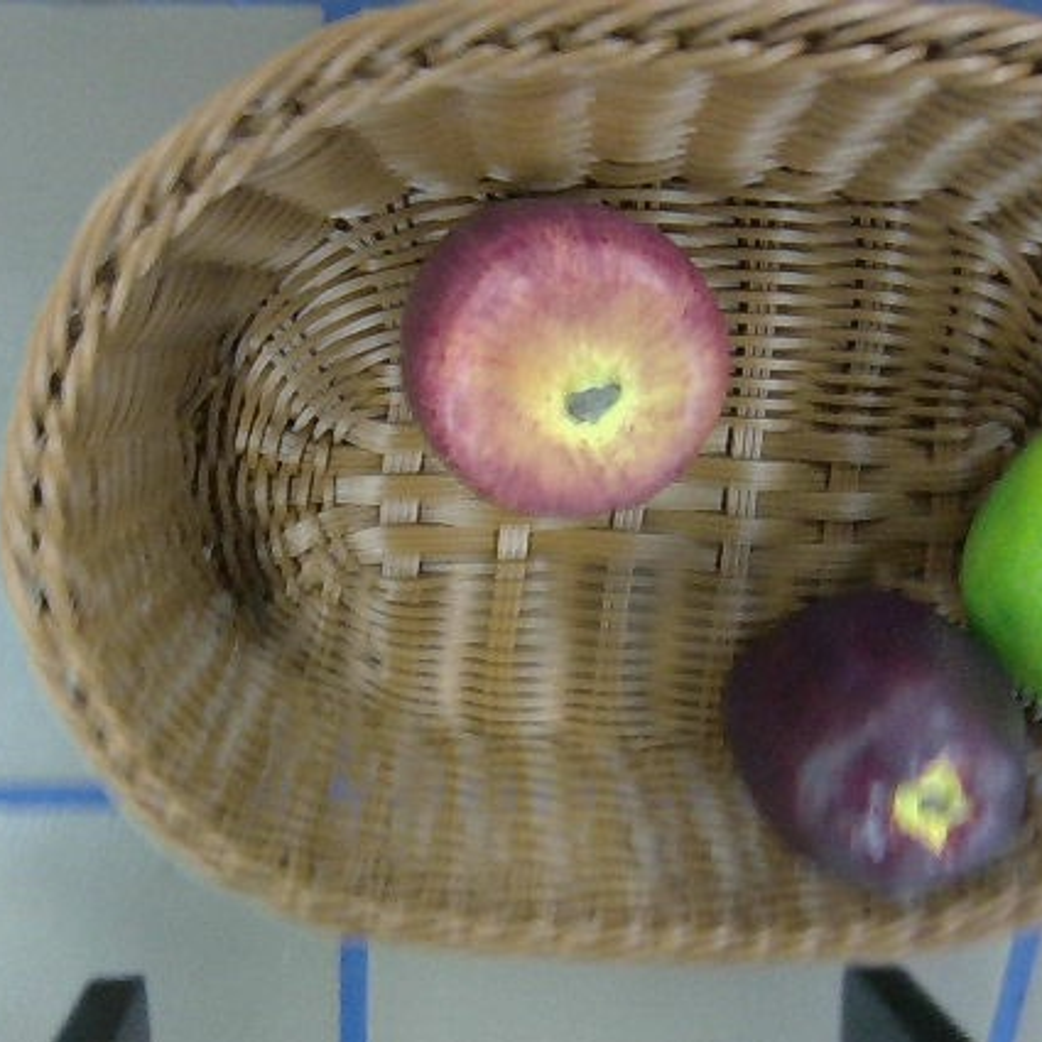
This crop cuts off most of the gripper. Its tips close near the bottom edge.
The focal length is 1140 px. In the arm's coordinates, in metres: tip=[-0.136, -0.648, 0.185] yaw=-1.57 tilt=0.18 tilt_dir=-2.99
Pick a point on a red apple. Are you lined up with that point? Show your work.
Red apple: at (565, 349)
Going straight down, the gripper lands at: (426, 602)
Gap right in the picture ≈ 0.028 m
Gap up in the picture ≈ 0.080 m
Picture right, in the arm's axes = (cos(yaw), sin(yaw)) = (cos(-1.57), sin(-1.57)) = (0.001, -1.000)
Picture up, in the arm's axes = (-sin(yaw), cos(yaw)) = (1.000, 0.001)
Move = gap right × picture right + gap up × picture up = 0.028 × (0.001, -1.000) + 0.080 × (1.000, 0.001) = (0.080, -0.028) m
Target = tip + move = (-0.136, -0.648) + (0.080, -0.028) = (-0.056, -0.676) m
Length of the move = √(0.080² + (-0.028)²) = 0.085 m
Lined up (within 0.02 m)? 0.085 ≥ 0.02, so no
